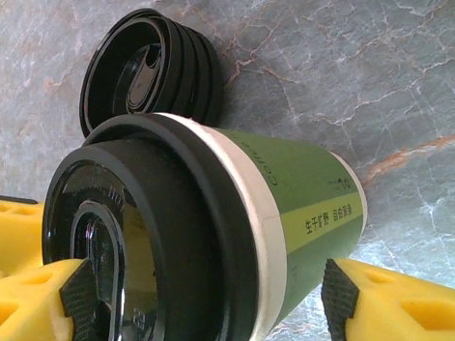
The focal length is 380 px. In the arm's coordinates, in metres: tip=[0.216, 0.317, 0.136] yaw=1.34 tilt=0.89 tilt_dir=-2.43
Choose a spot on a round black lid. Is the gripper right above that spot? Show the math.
Round black lid: pixel (152, 64)
Going straight down, the gripper lands at: (208, 276)
Offset right in the picture ≈ -0.123 m
Offset up in the picture ≈ 0.081 m
Picture right, in the arm's axes = (cos(yaw), sin(yaw)) = (cos(1.34), sin(1.34)) = (0.229, 0.973)
Picture up, in the arm's axes = (-sin(yaw), cos(yaw)) = (-0.973, 0.229)
Move = offset right × picture right + offset up × picture up = -0.123 × (0.229, 0.973) + 0.081 × (-0.973, 0.229) = (-0.107, -0.101) m
New position = tip + move = (0.216, 0.317) + (-0.107, -0.101) = (0.109, 0.216) m
Length of the move = √((-0.107)² + (-0.101)²) = 0.147 m
Lined up (within 0.02 m)? 0.147 ≥ 0.02, so no
